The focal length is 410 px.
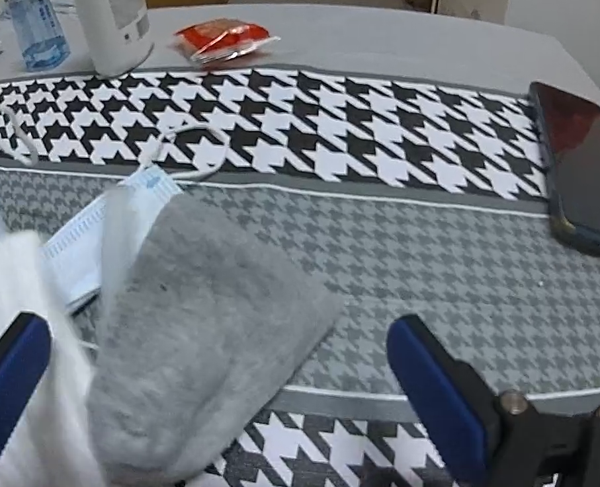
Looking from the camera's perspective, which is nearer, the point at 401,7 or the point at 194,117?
the point at 194,117

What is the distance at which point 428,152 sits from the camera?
23.8 cm

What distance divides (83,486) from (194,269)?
87mm

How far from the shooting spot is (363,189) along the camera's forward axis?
21.6 cm

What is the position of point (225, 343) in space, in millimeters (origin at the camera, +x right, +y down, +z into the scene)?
(-25, 35, 135)

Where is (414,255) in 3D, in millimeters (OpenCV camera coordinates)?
(56, 7, 191)

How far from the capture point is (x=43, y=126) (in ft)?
0.836

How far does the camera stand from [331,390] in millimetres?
152

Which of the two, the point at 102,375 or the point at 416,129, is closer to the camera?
the point at 102,375

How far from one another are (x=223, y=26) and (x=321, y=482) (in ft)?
1.053

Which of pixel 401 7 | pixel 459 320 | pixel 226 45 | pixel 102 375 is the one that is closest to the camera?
pixel 102 375

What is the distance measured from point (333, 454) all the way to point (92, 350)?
4.25 inches

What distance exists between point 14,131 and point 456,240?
32.2cm

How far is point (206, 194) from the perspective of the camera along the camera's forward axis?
0.699ft

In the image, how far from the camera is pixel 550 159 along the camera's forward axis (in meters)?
0.222

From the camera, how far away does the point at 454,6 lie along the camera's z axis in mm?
1464

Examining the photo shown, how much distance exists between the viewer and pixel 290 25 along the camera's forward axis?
35.1 centimetres

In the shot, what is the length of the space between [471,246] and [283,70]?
0.193 m

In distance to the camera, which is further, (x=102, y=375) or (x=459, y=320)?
(x=459, y=320)

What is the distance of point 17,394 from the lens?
0.076 meters

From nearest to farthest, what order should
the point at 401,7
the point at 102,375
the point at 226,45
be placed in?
the point at 102,375 → the point at 226,45 → the point at 401,7

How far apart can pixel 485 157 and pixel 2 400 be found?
26.5 cm

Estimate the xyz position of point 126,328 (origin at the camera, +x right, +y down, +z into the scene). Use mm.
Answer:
(-56, 29, 124)
